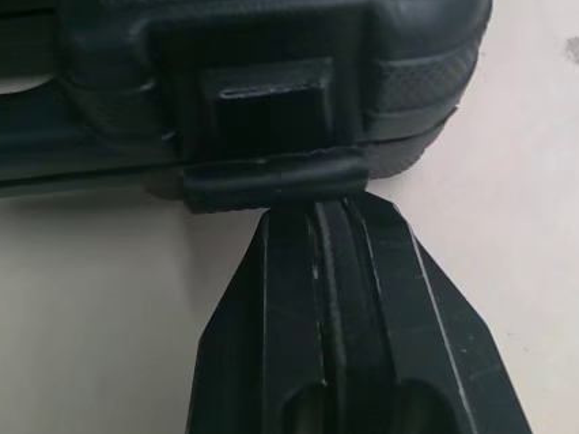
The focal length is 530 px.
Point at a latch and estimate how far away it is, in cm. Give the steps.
Location: (272, 178)
Edge pixels: (180, 192), (368, 168)
Size in the image = sqrt((368 - 180)**2 + (192 - 168)**2) = 190 px
True size ~ 2.9 cm
Distance from the camera = focal length * true size / size in the image = 530 * 2.9 / 190 = 8.1 cm
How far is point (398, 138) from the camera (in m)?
0.085
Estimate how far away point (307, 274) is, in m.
0.066
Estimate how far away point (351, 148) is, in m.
0.081
